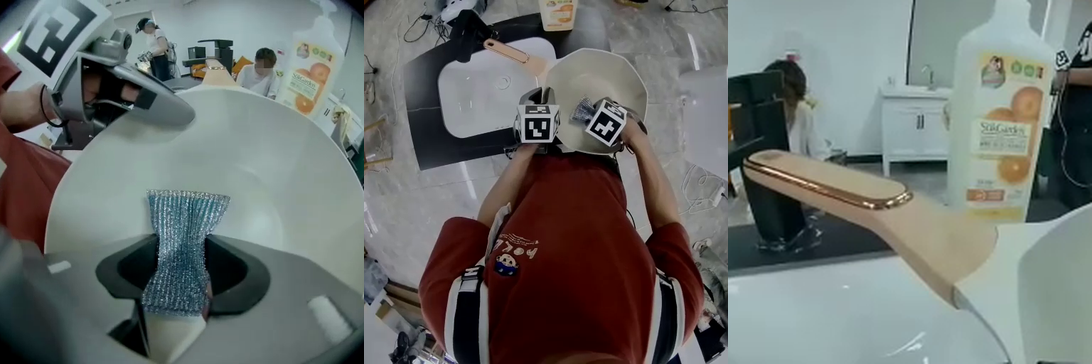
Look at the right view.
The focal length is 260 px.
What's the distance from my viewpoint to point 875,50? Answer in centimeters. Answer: The depth is 260.6 centimeters.
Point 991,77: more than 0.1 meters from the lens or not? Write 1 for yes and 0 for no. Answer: 1
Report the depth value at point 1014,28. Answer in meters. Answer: Its depth is about 0.229 meters.
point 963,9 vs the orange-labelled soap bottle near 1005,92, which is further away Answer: Point 963,9 lies farther out.
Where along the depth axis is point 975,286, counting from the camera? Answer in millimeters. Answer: It's about 110 millimeters away.
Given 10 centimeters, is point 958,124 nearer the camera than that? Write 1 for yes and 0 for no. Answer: 0
